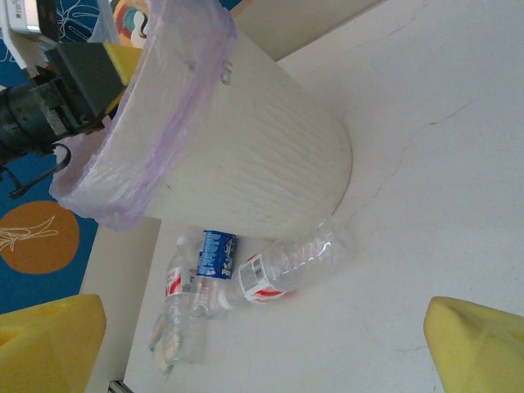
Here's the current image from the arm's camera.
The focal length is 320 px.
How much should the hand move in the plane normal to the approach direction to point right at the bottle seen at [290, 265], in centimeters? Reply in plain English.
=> In the gripper frame, pointing the fingers straight at the bottle seen at [290, 265] calls for a shift of 3.4 cm right and 19.1 cm down.
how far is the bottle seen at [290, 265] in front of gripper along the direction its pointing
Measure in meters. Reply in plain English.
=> The gripper's remaining advance to be level with the bottle seen at [290, 265] is 0.259 m.
